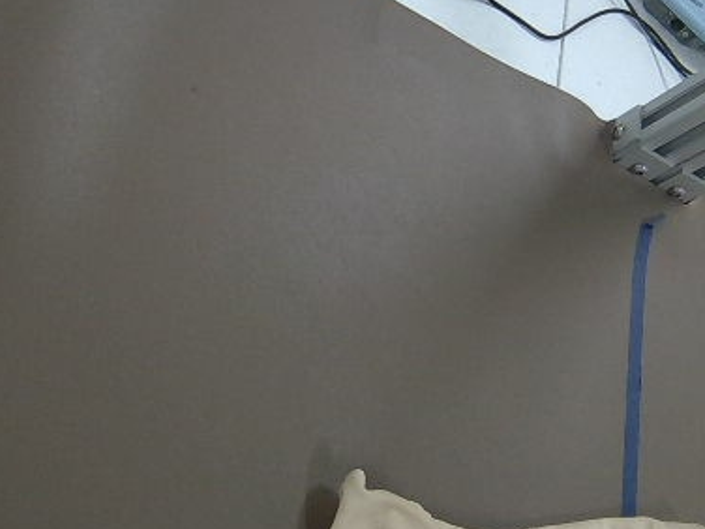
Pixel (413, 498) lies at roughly 38.8 cm from the camera.
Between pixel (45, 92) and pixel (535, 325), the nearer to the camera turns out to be pixel (45, 92).
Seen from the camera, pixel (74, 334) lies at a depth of 33.6 cm.
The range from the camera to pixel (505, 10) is 70.0 cm.
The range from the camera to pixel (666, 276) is 52.3 cm.
